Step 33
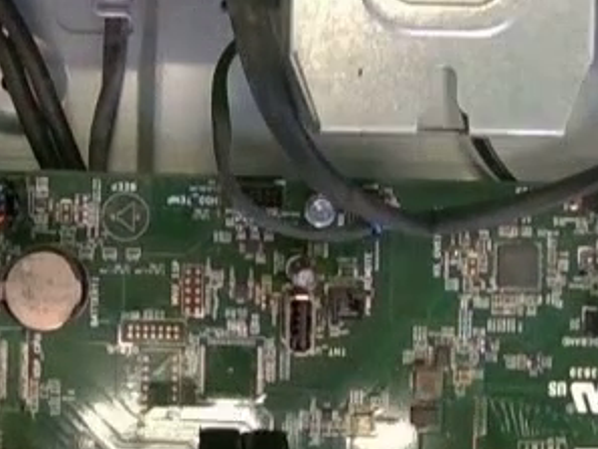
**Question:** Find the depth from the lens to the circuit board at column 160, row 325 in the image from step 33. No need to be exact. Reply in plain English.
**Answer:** The circuit board at column 160, row 325 in the image from step 33 is at a depth of 21 cm.

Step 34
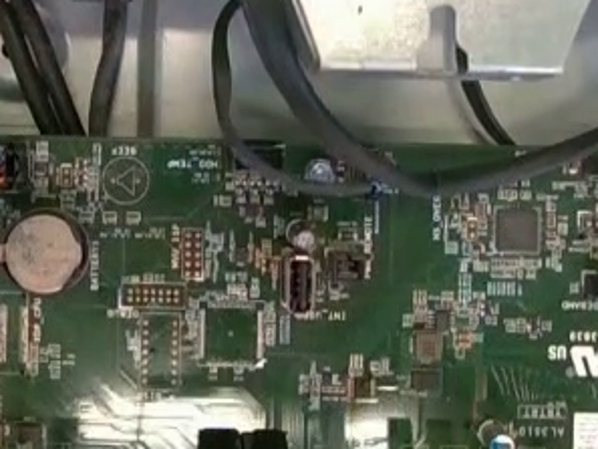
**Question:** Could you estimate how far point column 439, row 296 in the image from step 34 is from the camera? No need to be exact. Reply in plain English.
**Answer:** The z-distance from the camera to point column 439, row 296 in the image from step 34 is 22 cm.

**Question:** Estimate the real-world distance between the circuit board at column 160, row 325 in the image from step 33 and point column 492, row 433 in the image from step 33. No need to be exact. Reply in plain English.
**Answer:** From the circuit board at column 160, row 325 in the image from step 33 to point column 492, row 433 in the image from step 33 it is 9 cm.

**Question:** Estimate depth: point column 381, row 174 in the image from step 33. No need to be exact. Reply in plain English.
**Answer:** The camera is separated from point column 381, row 174 in the image from step 33 by 22 cm.

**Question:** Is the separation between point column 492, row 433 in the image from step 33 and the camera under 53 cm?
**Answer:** Yes

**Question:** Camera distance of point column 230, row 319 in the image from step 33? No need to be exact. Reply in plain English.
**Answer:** The range from the camera to point column 230, row 319 in the image from step 33 is 21 cm.

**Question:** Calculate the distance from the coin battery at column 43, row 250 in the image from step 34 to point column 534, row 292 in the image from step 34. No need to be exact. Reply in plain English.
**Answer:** From the coin battery at column 43, row 250 in the image from step 34 to point column 534, row 292 in the image from step 34 it is 13 cm.

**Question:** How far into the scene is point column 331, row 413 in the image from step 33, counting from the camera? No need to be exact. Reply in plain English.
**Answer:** Relative to the camera, point column 331, row 413 in the image from step 33 sits at a depth of 22 cm.

